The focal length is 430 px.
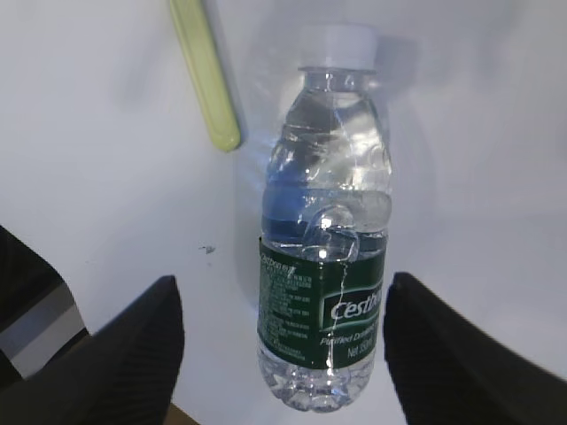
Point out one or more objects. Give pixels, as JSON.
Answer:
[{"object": "water bottle", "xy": [323, 257]}]

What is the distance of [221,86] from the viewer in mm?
211

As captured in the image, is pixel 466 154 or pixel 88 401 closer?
pixel 88 401

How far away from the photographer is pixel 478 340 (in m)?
0.084

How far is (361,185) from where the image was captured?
0.597 ft

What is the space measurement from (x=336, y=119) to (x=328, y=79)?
1.7cm

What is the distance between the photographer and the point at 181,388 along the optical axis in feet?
0.913

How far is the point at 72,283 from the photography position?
0.836 ft

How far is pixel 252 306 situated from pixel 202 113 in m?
0.116

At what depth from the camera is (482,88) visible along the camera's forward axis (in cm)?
21.7

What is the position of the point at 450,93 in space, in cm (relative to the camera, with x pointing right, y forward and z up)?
(8.2, 21.8, 5.1)

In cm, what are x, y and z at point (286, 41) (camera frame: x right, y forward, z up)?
(0.1, 21.1, 7.5)

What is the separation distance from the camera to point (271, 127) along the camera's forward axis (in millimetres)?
224

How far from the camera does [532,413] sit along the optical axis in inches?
2.37

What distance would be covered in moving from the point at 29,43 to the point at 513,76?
236 millimetres

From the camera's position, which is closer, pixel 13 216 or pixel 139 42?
pixel 139 42

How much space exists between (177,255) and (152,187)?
4.2cm
